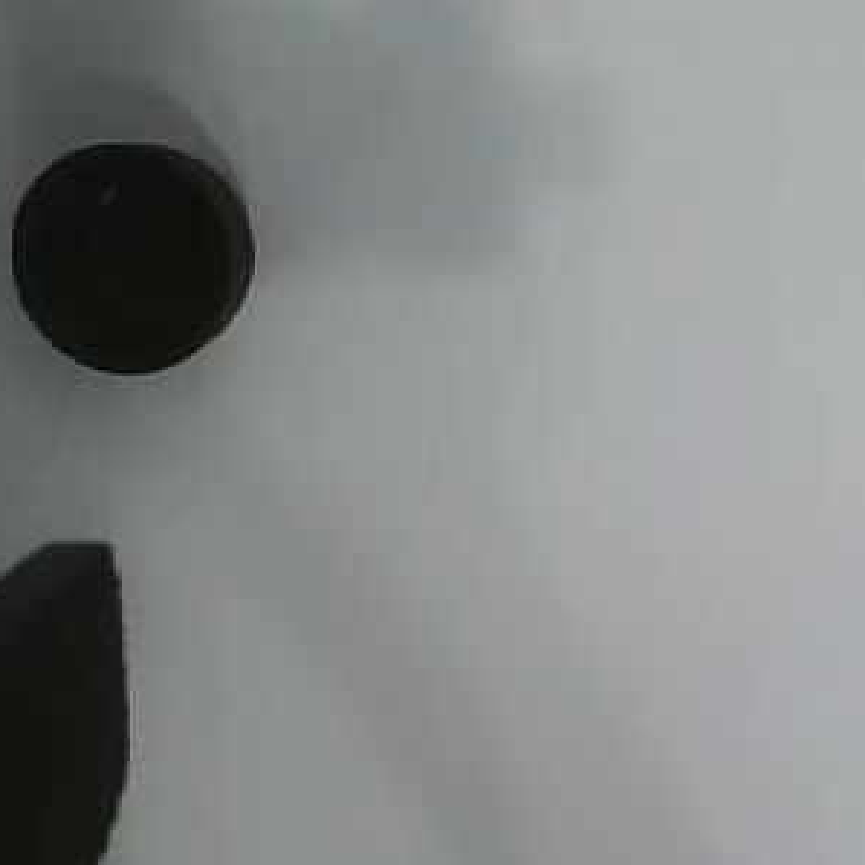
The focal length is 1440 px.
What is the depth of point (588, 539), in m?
0.327
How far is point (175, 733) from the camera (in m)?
0.095
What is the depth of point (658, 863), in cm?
33.3
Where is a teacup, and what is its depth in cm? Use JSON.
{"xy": [134, 261], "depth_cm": 31.3}
